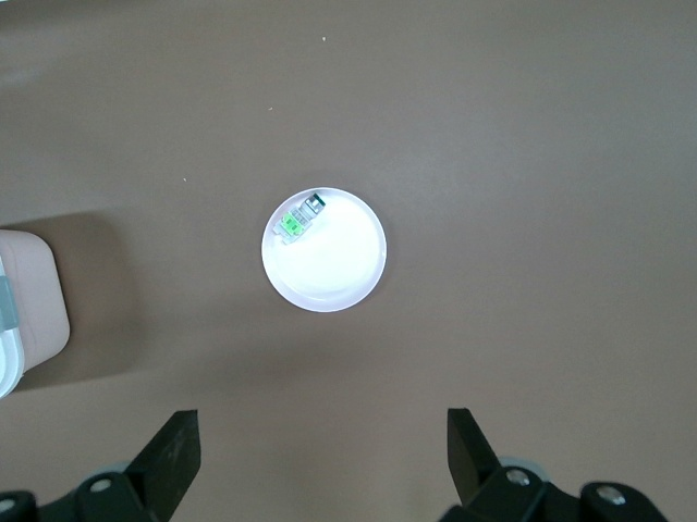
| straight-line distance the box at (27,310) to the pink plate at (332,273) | 41 cm |
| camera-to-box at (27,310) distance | 55 cm |
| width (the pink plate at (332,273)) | 19 cm |
